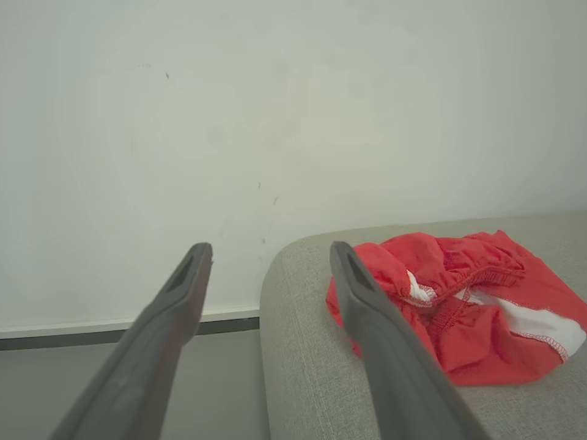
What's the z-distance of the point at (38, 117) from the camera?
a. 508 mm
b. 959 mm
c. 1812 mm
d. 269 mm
a. 508 mm
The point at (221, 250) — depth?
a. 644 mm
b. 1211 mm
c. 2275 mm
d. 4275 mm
a. 644 mm
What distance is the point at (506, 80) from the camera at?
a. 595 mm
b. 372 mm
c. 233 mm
a. 595 mm
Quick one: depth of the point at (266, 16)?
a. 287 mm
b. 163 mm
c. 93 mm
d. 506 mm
d. 506 mm
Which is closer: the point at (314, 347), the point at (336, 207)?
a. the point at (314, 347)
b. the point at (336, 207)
a. the point at (314, 347)
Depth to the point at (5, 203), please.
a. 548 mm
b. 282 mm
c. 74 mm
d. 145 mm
a. 548 mm
